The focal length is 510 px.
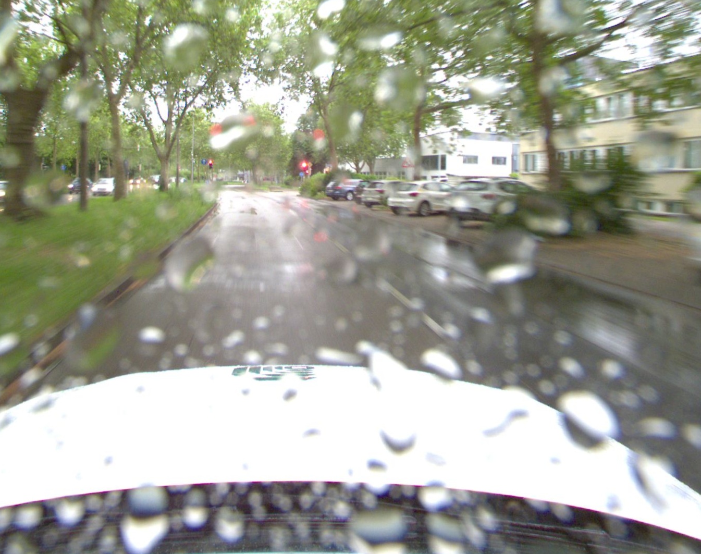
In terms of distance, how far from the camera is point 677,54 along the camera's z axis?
15219 millimetres

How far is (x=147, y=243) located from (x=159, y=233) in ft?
1.96

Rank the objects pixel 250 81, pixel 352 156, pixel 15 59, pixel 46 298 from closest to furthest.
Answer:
1. pixel 46 298
2. pixel 15 59
3. pixel 250 81
4. pixel 352 156

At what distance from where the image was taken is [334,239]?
1181 cm

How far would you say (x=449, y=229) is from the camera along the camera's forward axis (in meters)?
15.6

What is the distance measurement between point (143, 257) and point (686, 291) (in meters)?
7.82

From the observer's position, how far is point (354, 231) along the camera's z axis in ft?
45.8

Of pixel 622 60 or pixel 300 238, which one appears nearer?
pixel 300 238

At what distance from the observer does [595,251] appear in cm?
1114

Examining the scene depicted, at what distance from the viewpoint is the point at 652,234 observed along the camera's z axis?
14.5 meters

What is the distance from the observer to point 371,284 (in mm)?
7138

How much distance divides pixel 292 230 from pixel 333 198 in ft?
76.0

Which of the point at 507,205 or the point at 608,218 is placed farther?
the point at 608,218

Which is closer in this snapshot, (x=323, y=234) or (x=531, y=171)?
(x=323, y=234)

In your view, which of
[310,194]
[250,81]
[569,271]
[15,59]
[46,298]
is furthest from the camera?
[310,194]

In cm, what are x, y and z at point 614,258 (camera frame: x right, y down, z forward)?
(470, -43, 1033)

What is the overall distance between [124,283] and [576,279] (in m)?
6.39

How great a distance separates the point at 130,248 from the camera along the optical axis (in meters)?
7.71

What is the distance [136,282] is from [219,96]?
125 ft

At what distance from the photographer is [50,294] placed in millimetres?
5168

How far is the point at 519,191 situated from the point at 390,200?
29.6 ft

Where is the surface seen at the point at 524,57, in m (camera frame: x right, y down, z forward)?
(6.09, -7.73, 18.11)

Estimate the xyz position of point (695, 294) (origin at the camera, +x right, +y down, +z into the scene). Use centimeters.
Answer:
(424, 12, 735)
